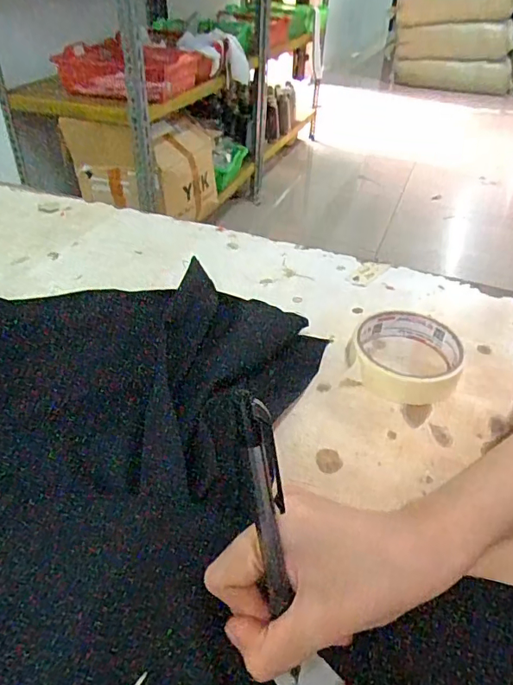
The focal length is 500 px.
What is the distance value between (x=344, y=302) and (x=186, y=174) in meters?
1.236

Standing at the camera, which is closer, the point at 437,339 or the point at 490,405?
the point at 490,405

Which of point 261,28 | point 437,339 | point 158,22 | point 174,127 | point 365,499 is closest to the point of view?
point 365,499

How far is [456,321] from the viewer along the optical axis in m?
0.453

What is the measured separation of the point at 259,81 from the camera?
2001mm

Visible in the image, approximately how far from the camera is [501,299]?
48.3 centimetres

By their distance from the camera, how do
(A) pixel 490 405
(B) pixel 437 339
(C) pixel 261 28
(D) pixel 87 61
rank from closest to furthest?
1. (A) pixel 490 405
2. (B) pixel 437 339
3. (D) pixel 87 61
4. (C) pixel 261 28

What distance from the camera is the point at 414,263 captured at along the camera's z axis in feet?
8.236

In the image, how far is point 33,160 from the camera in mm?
1576

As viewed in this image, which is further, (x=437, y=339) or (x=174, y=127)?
(x=174, y=127)

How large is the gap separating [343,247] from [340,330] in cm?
203.2

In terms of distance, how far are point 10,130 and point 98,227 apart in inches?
47.16

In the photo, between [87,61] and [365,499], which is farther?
[87,61]

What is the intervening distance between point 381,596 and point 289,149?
7.834 ft

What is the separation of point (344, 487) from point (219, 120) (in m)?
2.073

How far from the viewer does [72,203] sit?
61.8 centimetres

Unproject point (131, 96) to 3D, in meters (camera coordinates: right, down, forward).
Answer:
(-0.340, -0.669, 1.367)

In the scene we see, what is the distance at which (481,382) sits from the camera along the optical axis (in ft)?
1.290

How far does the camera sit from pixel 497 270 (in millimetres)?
2014

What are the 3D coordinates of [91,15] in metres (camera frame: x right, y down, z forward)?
(-0.494, -0.977, 1.501)

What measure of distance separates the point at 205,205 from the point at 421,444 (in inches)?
58.82

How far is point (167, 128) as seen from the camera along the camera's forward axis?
63.14 inches

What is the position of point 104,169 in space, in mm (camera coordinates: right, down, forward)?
(-469, -533, 1545)
